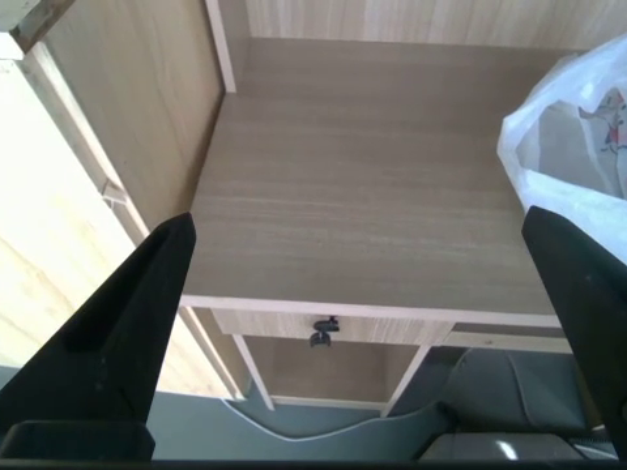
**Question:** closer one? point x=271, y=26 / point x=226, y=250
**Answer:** point x=226, y=250

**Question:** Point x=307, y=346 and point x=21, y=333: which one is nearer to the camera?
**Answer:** point x=21, y=333

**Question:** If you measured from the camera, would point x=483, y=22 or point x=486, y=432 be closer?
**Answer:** point x=483, y=22

